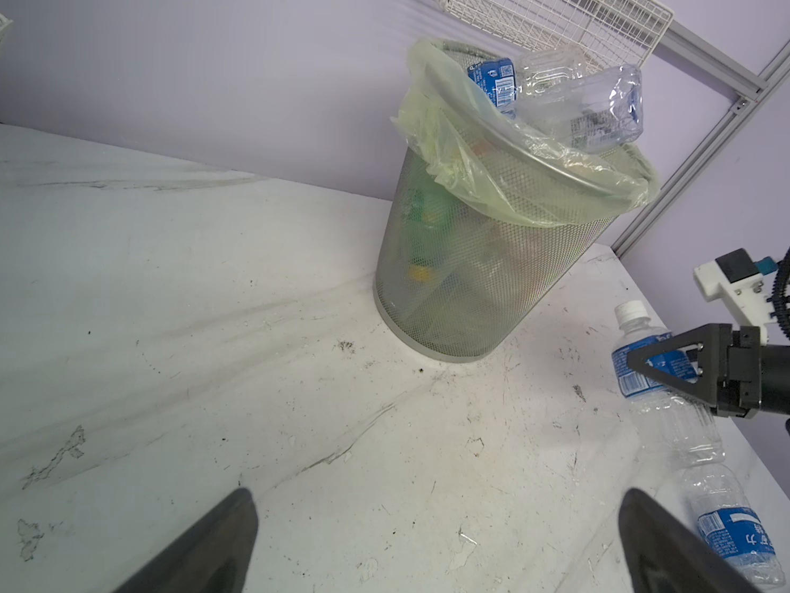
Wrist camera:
The along-axis distance from the fingertips to the bin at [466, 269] works out to 29.1 cm.
I need to move sideways to line up with the bin, and the move is 3.1 cm right.
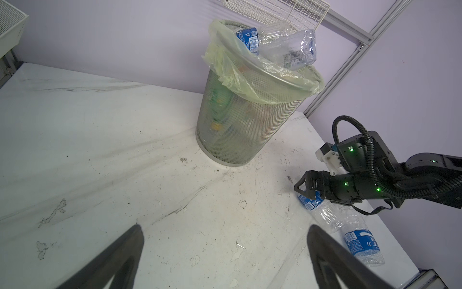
The along-axis distance from the fingertips to the bin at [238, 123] works out to 28.9 cm.
I need to move sideways to line up with the bin, and the move is 3.1 cm right.
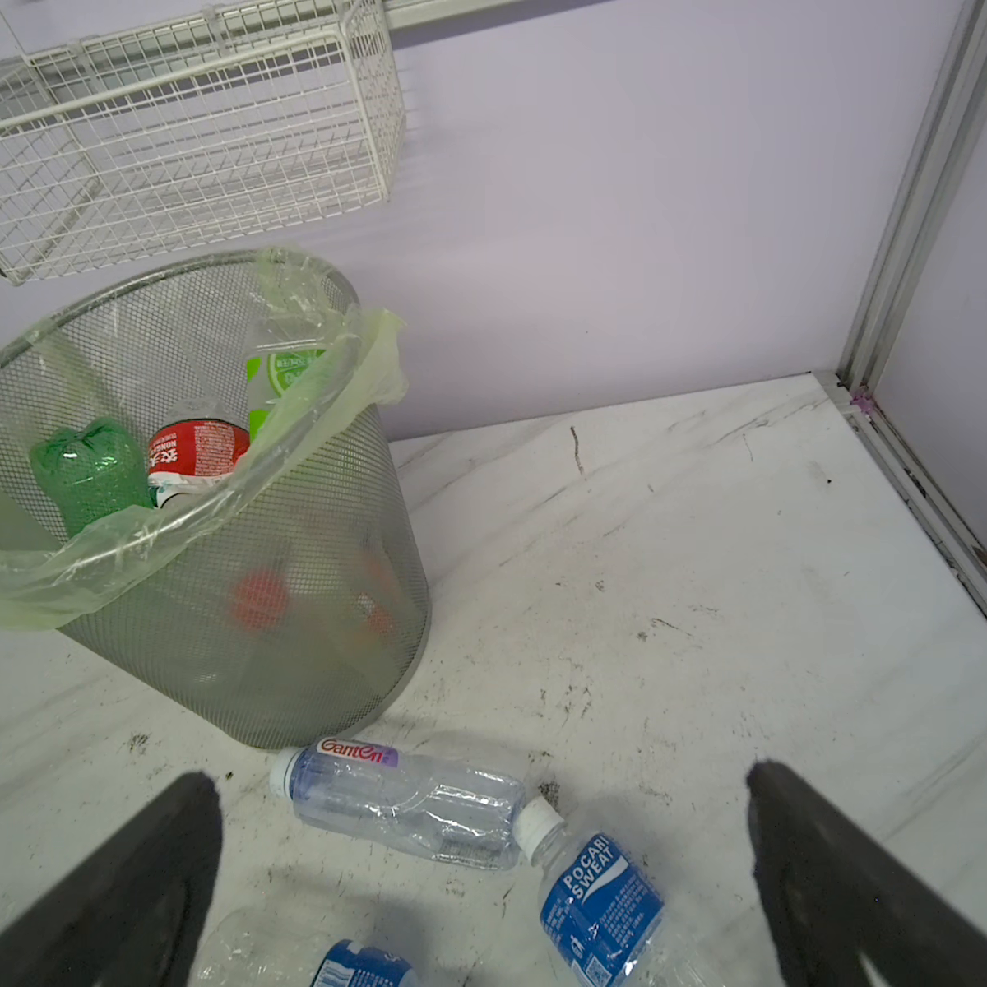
The along-axis distance from the fingertips to the cropped Pocari Sweat bottle at [619, 940] works out to 9.6 cm.
I need to move sideways to line up with the cropped Pocari Sweat bottle at [619, 940], and the move is 7.8 cm right.
